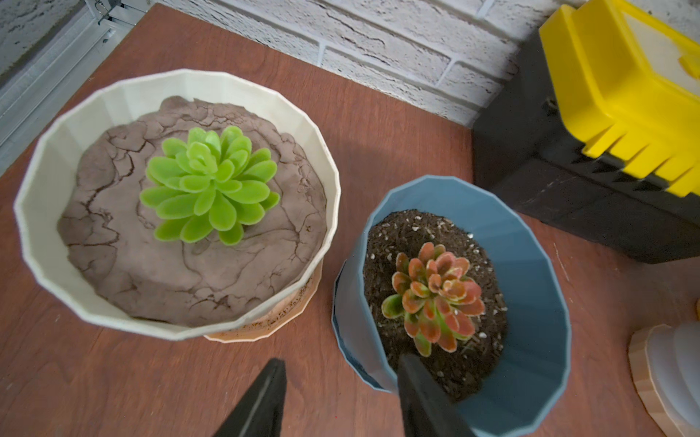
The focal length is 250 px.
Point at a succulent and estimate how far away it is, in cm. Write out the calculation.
Position in the image: (212, 192)
Edges: (207, 131), (211, 231)
Apparent span = √((211 − 207)² + (231 − 131)²) = 100 px
Actual span ≈ 4.8 cm
Distance = focal length × actual span / apparent span = 250 × 4.8 / 100 = 12.0 cm
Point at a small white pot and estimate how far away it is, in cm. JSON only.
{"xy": [132, 97], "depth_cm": 13.5}
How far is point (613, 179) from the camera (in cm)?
25.3
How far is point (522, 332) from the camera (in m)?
0.162
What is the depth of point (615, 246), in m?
0.358
